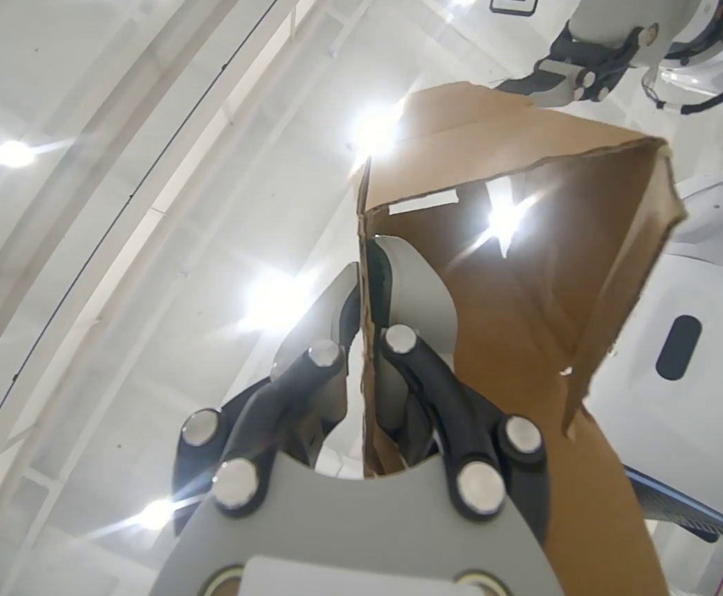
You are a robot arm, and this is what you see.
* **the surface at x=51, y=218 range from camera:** 3.28 m
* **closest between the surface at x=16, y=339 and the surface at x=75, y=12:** The surface at x=75, y=12
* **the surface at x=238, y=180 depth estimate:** 3.85 m
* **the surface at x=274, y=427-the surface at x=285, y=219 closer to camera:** The surface at x=274, y=427
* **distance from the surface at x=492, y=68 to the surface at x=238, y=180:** 3.21 m
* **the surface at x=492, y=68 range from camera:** 3.45 m
